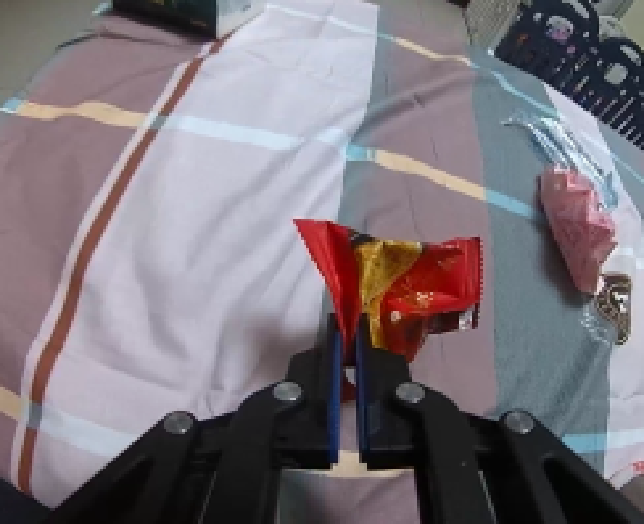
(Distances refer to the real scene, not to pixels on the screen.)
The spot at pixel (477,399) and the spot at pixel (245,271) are 15.7 centimetres apart.
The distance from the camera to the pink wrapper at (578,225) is 22.5 centimetres.
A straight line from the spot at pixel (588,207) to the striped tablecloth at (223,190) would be 26.7 centimetres long.
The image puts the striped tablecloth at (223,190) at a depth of 20.6 centimetres.
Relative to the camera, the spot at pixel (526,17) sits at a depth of 96.2 centimetres.
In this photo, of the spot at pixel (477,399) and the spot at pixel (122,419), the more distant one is the spot at pixel (477,399).
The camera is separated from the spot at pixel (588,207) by 21.3 centimetres.
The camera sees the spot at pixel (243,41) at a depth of 27.3 centimetres.
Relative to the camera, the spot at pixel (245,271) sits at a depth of 18.8 centimetres.
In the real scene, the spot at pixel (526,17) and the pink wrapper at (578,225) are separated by 132.9 centimetres, point to point.
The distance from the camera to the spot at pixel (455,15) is 155.8 centimetres.
